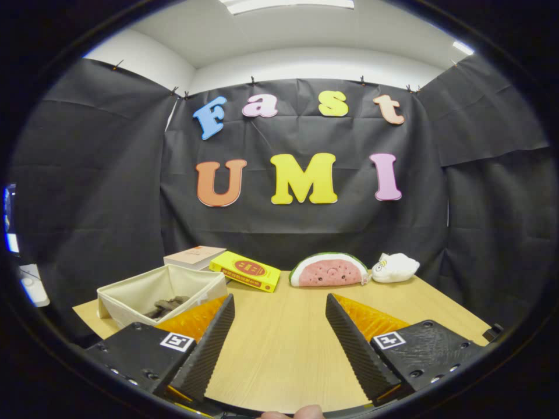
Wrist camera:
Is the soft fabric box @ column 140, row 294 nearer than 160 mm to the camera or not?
No
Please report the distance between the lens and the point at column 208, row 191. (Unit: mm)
1072 mm
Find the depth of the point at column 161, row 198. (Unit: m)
1.077 m
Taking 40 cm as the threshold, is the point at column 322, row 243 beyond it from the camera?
Yes
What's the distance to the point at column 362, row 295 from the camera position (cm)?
53.3 cm
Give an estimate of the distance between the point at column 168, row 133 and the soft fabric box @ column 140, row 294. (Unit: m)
1.214 m
